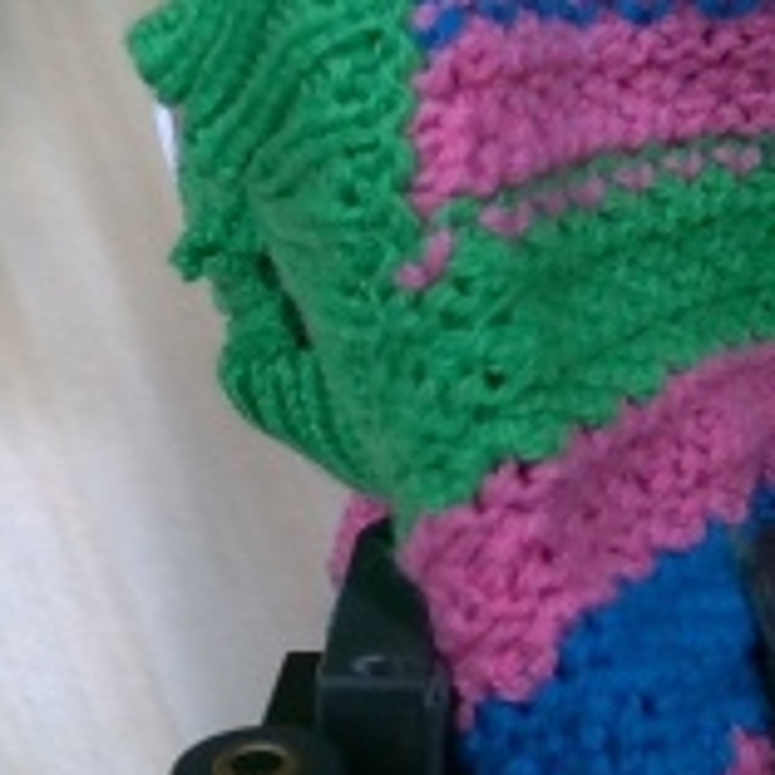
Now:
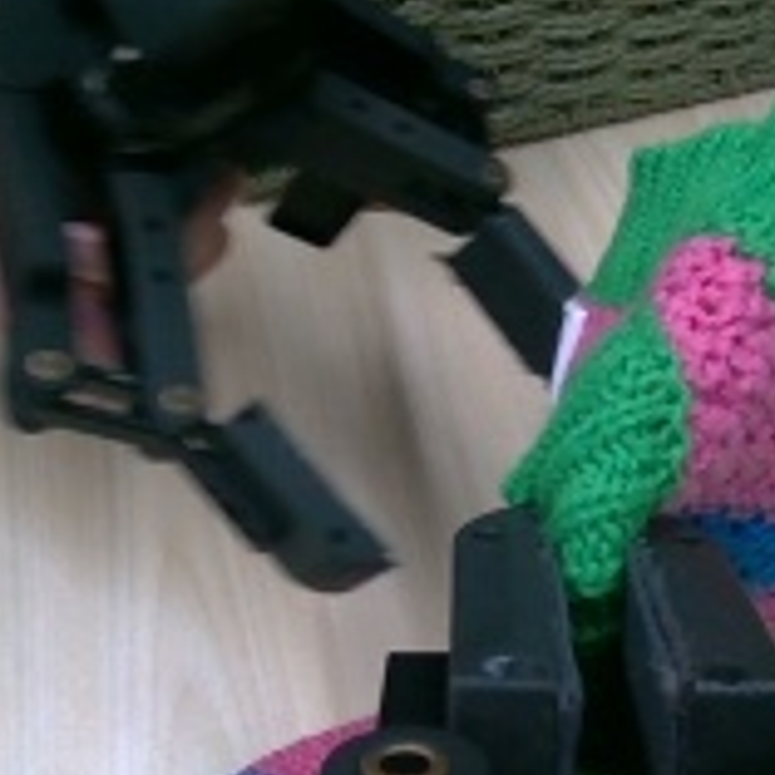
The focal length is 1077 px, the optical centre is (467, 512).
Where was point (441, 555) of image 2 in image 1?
[150, 167]
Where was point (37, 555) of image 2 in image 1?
out of view
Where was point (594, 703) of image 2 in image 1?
moved
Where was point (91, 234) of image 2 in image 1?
out of view
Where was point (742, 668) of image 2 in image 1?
on the gripper
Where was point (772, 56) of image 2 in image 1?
out of view
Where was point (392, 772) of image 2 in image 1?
on the gripper
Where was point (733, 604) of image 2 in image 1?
on the gripper
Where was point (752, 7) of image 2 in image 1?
out of view
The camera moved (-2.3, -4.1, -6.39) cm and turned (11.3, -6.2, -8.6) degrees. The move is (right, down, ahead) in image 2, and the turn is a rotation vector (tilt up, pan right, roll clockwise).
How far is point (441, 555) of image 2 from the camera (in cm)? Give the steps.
Match in image 1: (150, 167)
Lens distortion: small
With the camera's turn undone = (150, 167) rotated by (-11.3, 6.2, 8.6) degrees = (320, 363)
Parallax in y = 363 - 555 = -192 px
Pixels from centre = 363 - 512 = -149 px
Depth = (focal length * move down - pixels from centre * move ahead) / parallax = (1077 * (-4.1) - (-149) * (-6.39)) / (-192) = (-4415.7 - 952.11) / (-192) = -5367.81 / (-192) = 28.0 cm
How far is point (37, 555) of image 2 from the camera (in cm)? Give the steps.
Match in image 1: out of view, so can't triangulate
Depth ≈ 28.7 cm
